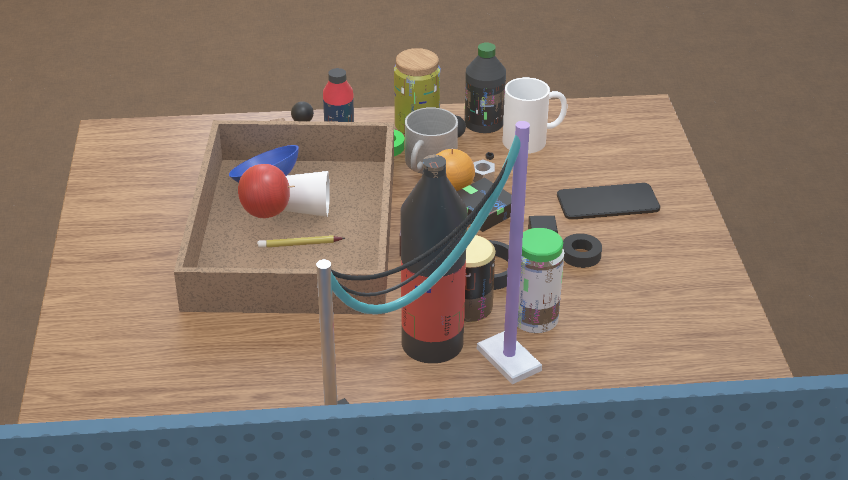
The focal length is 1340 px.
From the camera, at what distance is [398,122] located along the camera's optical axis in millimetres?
2325

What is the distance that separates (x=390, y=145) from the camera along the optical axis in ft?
7.128

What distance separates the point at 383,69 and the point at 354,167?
5.142 ft

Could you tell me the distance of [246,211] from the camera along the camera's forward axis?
2150 mm

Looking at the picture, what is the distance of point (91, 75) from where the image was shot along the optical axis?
3.742 metres

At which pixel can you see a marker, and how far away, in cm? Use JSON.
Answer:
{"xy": [298, 241], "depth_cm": 207.3}

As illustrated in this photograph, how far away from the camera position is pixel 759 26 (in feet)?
13.067

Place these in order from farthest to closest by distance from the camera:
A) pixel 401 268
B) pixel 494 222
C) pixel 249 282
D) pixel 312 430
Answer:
pixel 494 222, pixel 249 282, pixel 401 268, pixel 312 430

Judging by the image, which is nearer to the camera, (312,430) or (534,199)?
(312,430)

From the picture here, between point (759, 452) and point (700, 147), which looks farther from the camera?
point (700, 147)

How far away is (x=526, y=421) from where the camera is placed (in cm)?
140.2

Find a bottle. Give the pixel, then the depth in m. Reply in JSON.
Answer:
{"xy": [338, 98], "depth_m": 2.267}

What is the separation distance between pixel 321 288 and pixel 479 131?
2.686 feet

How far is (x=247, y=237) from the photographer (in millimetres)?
2096

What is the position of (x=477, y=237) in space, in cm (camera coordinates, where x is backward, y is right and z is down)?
(-192.3, 7.7, -0.4)

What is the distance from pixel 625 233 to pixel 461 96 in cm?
161.0

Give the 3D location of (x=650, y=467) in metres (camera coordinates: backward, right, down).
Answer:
(-1.463, 0.247, 0.248)

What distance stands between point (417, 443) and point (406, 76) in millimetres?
982

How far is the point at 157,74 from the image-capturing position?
374.8 cm
